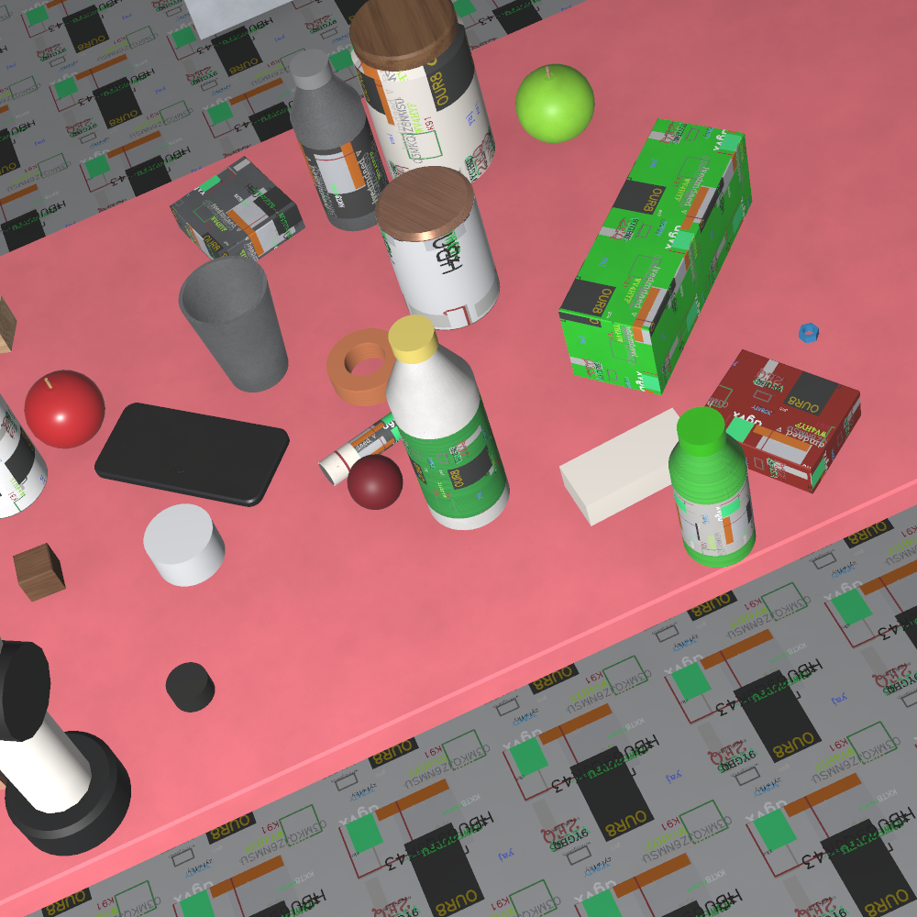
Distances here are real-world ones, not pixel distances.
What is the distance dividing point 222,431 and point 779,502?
420 millimetres

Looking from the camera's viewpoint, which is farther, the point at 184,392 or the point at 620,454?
the point at 184,392

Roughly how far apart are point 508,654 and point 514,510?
0.12 meters

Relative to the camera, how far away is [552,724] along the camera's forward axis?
6.605 ft

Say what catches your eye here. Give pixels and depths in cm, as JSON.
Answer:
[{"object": "cap", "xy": [190, 687], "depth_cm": 125.7}, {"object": "cube", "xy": [38, 572], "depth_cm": 132.8}]

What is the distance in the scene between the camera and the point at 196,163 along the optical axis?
8.692 ft

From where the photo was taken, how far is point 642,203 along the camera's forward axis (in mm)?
1349

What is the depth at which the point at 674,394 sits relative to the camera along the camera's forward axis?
133.7cm

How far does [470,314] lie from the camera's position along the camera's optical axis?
1.40 metres

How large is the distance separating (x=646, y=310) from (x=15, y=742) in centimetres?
51.3

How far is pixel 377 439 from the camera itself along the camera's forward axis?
1.35 meters

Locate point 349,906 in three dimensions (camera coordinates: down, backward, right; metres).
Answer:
(0.468, -1.939, -0.114)

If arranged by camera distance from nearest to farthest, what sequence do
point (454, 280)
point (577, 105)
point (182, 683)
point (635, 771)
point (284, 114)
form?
point (182, 683) → point (454, 280) → point (577, 105) → point (635, 771) → point (284, 114)

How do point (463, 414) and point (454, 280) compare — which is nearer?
point (463, 414)

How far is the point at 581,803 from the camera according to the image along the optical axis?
1.95 meters

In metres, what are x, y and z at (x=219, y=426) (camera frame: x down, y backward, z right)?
(-0.024, -1.397, -0.180)

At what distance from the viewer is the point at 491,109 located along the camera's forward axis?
60.94 inches

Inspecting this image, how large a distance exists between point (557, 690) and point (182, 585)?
79.0cm
